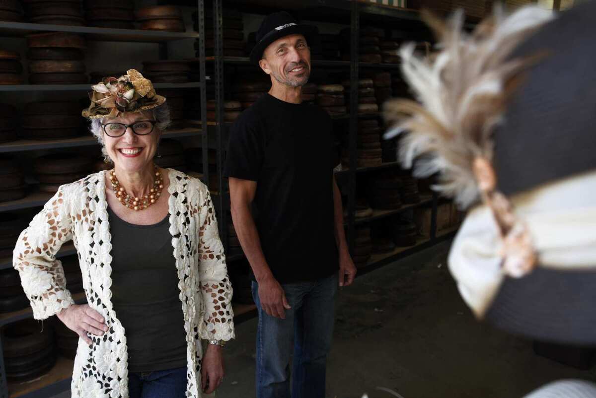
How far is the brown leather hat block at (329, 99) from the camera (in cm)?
437.9
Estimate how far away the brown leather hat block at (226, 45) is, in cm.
363.7
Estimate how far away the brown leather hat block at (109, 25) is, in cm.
305.9
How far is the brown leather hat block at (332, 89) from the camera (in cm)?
437.5
